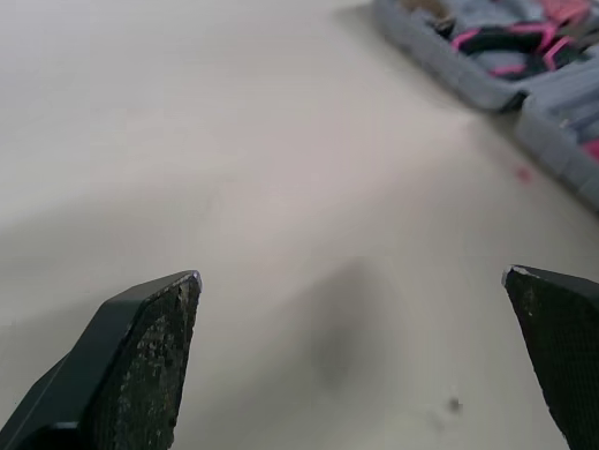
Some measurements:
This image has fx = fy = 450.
Prompt: Any idea how far the case at [541, 76] is from the point at [454, 411] (cm)?
Response: 20

Prompt: What distance is there between the point at [567, 32] and the point at [492, 77] (cm)?
Response: 12

Prompt: Find the distance between the point at [492, 77] and the camera. In cm, please.
Response: 25

Prompt: If you stretched a string from the point at [374, 305] straight to the point at [576, 38], how long would it be (cm)?
Response: 27

Prompt: Please report the distance between the lens and the case at [541, 76]. In cm, please.
Response: 25

Prompt: Give an estimate of the distance between the point at [372, 286] and the point at [524, 38]. In cm, please.
Response: 23

Prompt: For this image, determine the depth of the point at [576, 38]. In cm, please.
Response: 31

Prompt: For this image, determine the depth of the point at [567, 32]. In cm, please.
Response: 31

